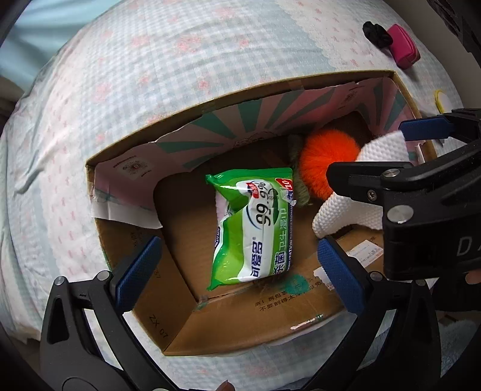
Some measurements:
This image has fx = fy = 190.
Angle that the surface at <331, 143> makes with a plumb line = 72°
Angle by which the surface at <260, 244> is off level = 4°
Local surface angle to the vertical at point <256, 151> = 87°
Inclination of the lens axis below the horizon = 89°
